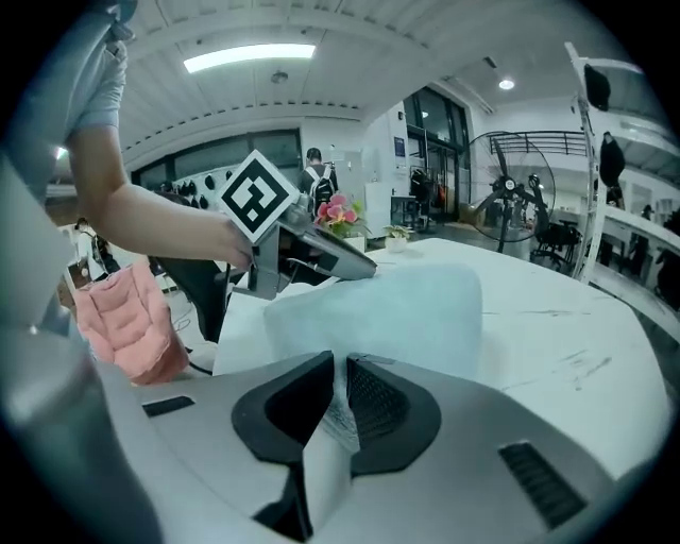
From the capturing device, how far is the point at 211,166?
2.145m

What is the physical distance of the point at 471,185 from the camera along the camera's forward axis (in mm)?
4414

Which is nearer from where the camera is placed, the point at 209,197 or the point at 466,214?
the point at 209,197

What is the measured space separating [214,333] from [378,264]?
2.654 ft

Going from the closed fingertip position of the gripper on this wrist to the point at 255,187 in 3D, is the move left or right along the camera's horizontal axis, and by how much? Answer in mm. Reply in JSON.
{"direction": "left", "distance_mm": 69}

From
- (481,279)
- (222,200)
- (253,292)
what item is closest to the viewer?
(222,200)

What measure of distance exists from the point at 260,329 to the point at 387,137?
4105mm

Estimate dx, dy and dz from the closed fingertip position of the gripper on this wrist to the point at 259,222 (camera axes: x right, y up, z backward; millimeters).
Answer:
(-67, 101, -26)

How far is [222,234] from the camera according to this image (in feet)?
0.512

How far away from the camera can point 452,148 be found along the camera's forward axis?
12.143ft

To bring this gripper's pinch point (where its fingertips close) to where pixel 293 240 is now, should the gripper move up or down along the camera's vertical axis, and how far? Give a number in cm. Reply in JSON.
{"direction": "up", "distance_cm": 8.9}

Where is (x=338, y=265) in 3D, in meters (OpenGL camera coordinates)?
(-0.003, 0.011, -0.176)

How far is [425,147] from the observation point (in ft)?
11.020

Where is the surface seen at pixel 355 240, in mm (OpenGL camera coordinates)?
(31, 73, -332)

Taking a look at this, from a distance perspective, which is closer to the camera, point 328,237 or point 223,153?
point 328,237

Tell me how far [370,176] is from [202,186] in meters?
3.125

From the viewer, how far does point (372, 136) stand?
2.639 m

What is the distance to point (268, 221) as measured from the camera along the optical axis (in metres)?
0.133

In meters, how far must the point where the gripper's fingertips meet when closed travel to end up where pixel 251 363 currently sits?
0.098

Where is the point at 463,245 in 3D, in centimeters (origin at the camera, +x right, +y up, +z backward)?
(41.9, 10.1, -46.5)

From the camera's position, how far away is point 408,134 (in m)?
3.154

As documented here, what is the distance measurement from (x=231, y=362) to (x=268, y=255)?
0.122 metres

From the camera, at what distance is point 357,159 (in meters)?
2.387

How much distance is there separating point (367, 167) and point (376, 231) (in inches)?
46.35

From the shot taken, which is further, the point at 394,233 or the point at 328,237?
the point at 394,233

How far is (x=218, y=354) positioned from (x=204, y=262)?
881mm

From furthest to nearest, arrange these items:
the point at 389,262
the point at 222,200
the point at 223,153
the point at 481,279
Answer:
the point at 223,153 → the point at 389,262 → the point at 481,279 → the point at 222,200
